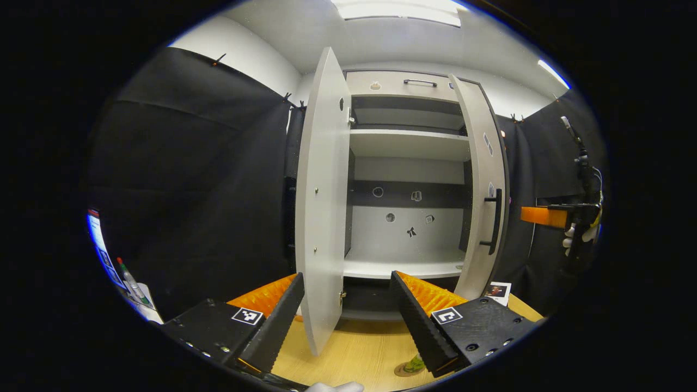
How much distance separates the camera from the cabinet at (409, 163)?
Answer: The camera is 68.3 cm from the cabinet at (409, 163).
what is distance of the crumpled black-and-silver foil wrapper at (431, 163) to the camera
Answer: I can't tell, because I don't see any crumpled black-and-silver foil wrapper.
